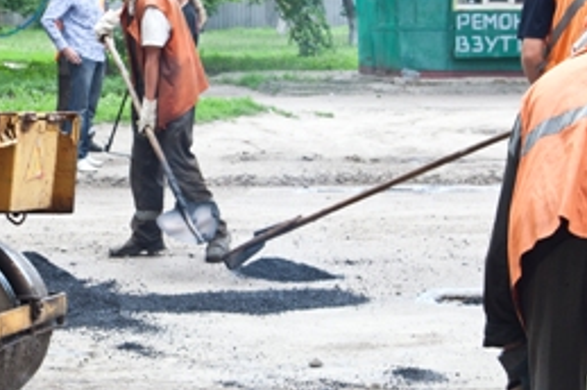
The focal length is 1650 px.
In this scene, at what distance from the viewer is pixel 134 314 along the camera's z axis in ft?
28.8

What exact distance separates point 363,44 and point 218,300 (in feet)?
77.4

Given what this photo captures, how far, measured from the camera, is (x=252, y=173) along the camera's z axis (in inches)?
611

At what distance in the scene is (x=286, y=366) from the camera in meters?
7.53

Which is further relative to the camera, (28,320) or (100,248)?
(100,248)

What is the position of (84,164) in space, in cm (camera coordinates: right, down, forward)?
(-198, -29, 1561)

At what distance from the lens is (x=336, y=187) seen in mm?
14640

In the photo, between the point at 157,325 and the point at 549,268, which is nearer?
the point at 549,268

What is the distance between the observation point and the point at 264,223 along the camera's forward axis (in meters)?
12.3

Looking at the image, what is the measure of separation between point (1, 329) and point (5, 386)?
43cm

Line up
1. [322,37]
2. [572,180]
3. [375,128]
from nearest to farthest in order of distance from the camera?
[572,180]
[375,128]
[322,37]

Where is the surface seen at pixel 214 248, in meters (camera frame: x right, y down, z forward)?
(-0.51, 0.34, 10.62)

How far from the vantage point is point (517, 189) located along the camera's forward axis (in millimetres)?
4439

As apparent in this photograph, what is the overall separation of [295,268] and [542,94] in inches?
231

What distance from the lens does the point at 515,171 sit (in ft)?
14.9

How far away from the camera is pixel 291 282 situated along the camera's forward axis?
9.84m

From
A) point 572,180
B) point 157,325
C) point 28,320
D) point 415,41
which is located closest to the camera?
point 572,180

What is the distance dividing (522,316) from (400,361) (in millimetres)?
3165

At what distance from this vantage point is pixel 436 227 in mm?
11950

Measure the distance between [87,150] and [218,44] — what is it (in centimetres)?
3515

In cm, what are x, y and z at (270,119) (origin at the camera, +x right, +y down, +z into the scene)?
(-29, -95, 2065)

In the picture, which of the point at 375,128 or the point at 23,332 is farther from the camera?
the point at 375,128

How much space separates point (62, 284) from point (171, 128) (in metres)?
1.95
